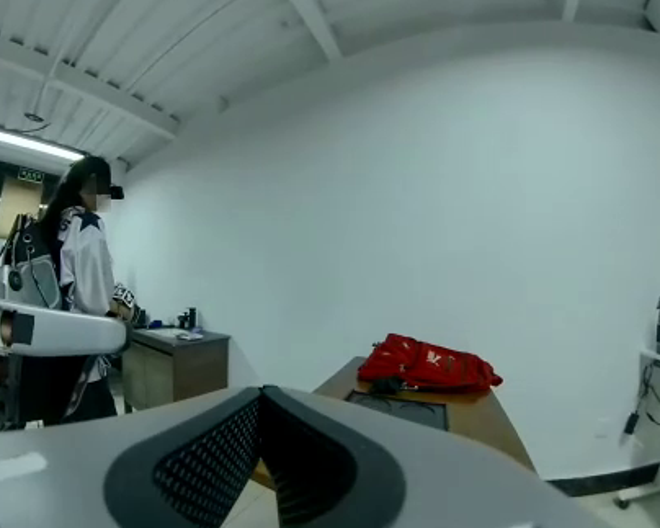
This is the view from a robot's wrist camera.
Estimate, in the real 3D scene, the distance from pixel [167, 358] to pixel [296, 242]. About 107.2 centimetres
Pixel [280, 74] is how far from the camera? About 175.0 centimetres
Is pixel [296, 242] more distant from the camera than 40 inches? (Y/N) Y
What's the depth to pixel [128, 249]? About 238.3 centimetres
